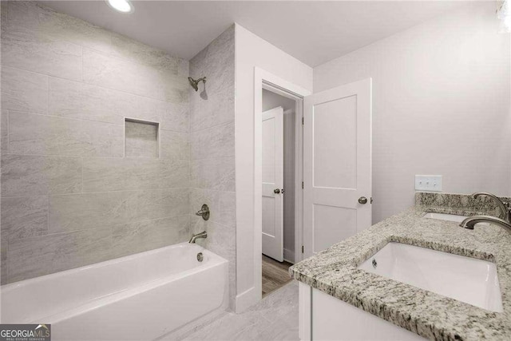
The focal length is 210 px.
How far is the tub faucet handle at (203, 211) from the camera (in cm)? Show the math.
Edge pixels: (206, 204), (198, 216)
Real span ≈ 14.4 cm
Apparent span = √((206 - 198)² + (216 - 204)²) = 14 px
Distance = focal length × real span / apparent span = 210 × 14.4 / 14 = 216.0 cm
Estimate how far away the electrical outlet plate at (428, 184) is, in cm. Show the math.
Edge pixels: (414, 183), (442, 183)
Real span ≈ 23.1 cm
Apparent span = 442 - 414 = 28 px
Distance = focal length × real span / apparent span = 210 × 23.1 / 28 = 173.2 cm
